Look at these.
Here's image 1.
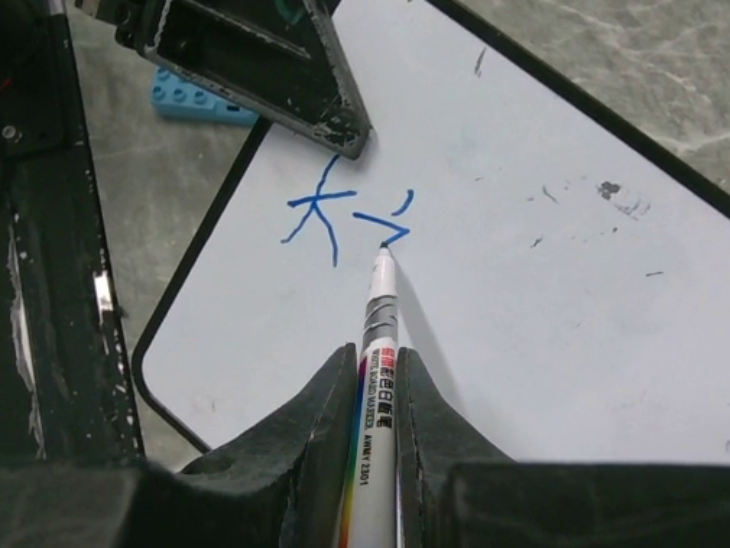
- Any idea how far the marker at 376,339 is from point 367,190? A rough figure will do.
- 7 cm
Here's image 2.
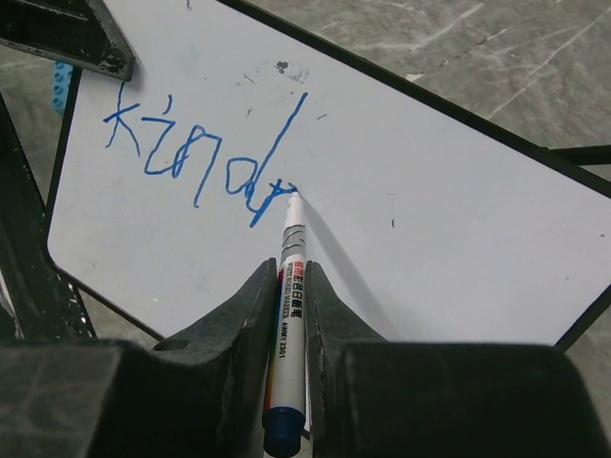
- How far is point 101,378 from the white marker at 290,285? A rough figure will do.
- 10 cm
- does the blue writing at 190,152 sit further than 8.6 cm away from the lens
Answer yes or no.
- Yes
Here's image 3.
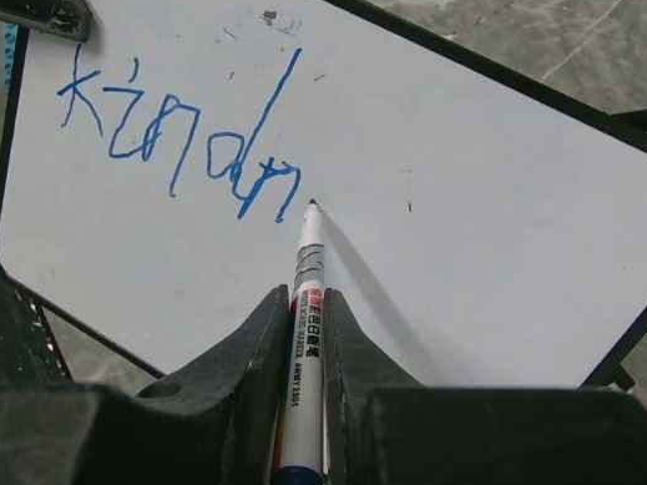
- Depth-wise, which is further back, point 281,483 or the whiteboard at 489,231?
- The whiteboard at 489,231
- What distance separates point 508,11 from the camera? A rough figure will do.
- 43 cm
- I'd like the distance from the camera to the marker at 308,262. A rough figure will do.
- 16 cm
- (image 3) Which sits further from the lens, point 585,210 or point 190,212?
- Point 190,212
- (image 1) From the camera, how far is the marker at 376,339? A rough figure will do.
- 15 cm
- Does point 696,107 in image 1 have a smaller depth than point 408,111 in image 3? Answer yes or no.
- No
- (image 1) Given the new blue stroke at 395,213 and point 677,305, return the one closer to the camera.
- Point 677,305
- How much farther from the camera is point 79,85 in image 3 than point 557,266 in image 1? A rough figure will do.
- 4 cm
